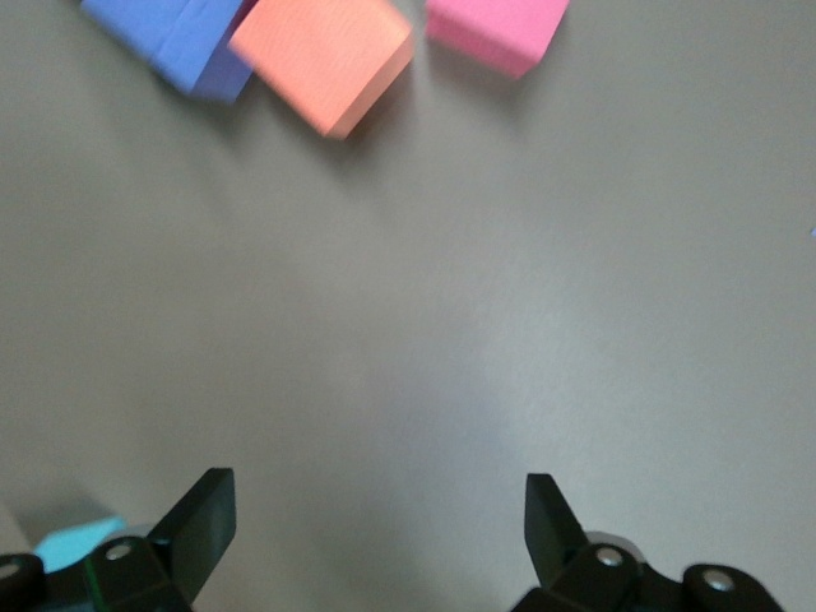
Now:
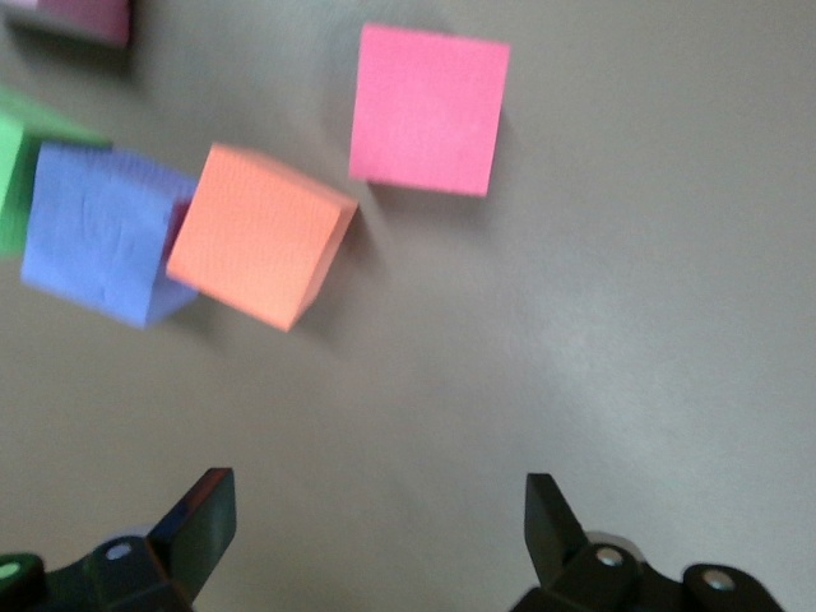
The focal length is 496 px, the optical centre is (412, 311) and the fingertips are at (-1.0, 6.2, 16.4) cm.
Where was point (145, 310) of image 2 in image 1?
[198, 74]
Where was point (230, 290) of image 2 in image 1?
[285, 75]
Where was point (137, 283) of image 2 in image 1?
[198, 43]
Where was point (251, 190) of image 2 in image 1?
out of view
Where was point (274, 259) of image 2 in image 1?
[336, 58]
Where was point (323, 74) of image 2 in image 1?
out of view
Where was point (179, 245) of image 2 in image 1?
[250, 18]
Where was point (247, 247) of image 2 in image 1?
[314, 39]
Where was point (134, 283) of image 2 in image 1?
[196, 42]
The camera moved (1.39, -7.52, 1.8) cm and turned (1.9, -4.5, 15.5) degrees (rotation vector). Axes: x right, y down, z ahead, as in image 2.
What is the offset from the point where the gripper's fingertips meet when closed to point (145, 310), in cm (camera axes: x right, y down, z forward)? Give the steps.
Same point in image 1: (198, 74)
Lens distortion: small
Corrected for the turn = (198, 74) rotated by (-1.9, 4.5, -15.5) degrees = (195, 159)
Shift in y = 159 - 310 = -151 px
Pixels from centre = 159 - 311 = -152 px
Depth = (focal length × move down - pixels from centre × move ahead) / shift = (496 × (-7.52) - (-152) × 1.8) / (-151) = (-3729.92 - (-273.6)) / (-151) = -3456.32 / (-151) = 22.9 cm
Right of the camera = (x - centre x) × depth / focal length = (145 - 412) × 22.9 / 496 = -12.3 cm
Down from the camera = (y - centre y) × depth / focal length = (310 - 311) × 22.9 / 496 = 0.0 cm
From the fingertips = (right, down, depth) - fingertips = (-12.3, 0.0, 22.9) - (-1.0, 6.2, 16.4) = (-11.3, -6.2, 6.5) cm
Is that point where the fingertips would close? no
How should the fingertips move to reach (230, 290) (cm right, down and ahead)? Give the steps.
Same point in image 1: (285, 75)
Lens distortion: small
Corrected for the turn = (285, 75) rotated by (-1.9, 4.5, -15.5) degrees = (273, 135)
Shift in y = 135 - 290 = -155 px
Pixels from centre = 135 - 311 = -176 px
Depth = (focal length × move down - pixels from centre × move ahead) / shift = (496 × (-7.52) - (-176) × 1.8) / (-155) = (-3729.92 - (-316.8)) / (-155) = -3413.12 / (-155) = 22.0 cm
Right of the camera = (x - centre x) × depth / focal length = (230 - 412) × 22.0 / 496 = -8.1 cm
Down from the camera = (y - centre y) × depth / focal length = (290 - 311) × 22.0 / 496 = -0.9 cm
From the fingertips = (right, down, depth) - fingertips = (-8.1, -0.9, 22.0) - (-1.0, 6.2, 16.4) = (-7.1, -7.1, 5.6) cm
Is that point where the fingertips would close? no
